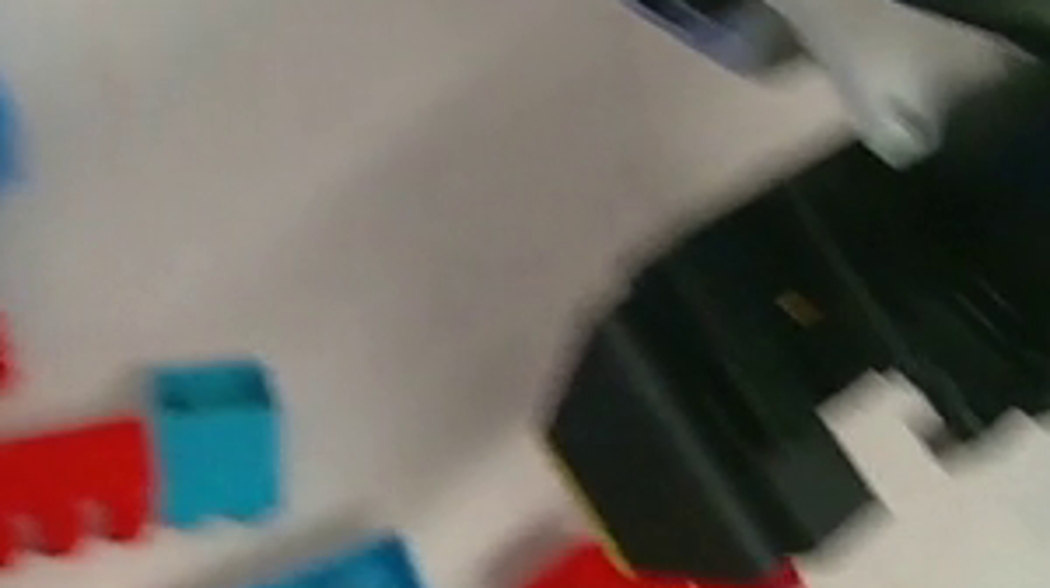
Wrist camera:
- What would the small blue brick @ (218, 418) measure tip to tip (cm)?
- It comes to about 4.2cm.
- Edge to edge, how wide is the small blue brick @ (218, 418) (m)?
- Around 0.030m across.
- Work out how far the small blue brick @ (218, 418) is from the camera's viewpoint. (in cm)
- The depth is 33.6cm.
